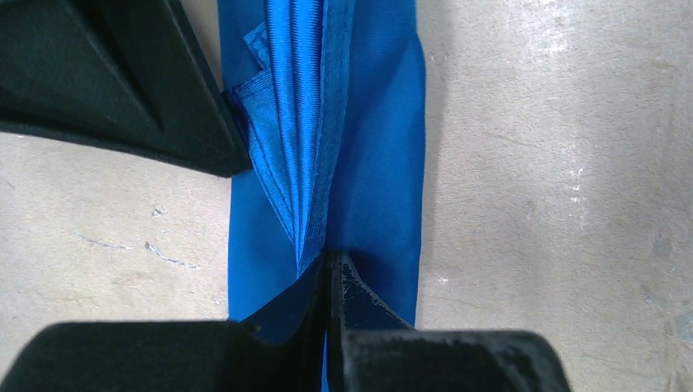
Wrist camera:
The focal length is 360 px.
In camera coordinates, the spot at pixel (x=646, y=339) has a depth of 6 inches.
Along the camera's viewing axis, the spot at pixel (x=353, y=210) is 6 inches out.
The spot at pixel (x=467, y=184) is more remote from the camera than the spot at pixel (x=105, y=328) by 4 inches.
